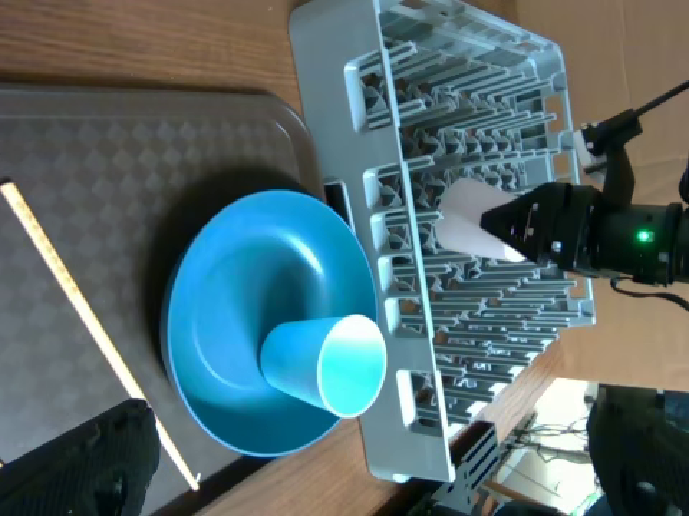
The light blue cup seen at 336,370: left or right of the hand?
left
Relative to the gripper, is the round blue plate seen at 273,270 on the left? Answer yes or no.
yes
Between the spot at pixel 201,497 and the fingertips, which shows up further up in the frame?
the fingertips
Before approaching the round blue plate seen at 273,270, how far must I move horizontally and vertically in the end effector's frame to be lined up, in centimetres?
left by 8.4, down by 11.4
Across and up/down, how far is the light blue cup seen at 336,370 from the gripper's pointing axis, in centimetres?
left by 2.8, down by 17.6
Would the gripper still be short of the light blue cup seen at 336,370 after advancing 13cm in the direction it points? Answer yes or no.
yes
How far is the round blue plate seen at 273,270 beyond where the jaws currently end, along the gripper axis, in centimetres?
28.6
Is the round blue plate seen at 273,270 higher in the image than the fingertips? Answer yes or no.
yes
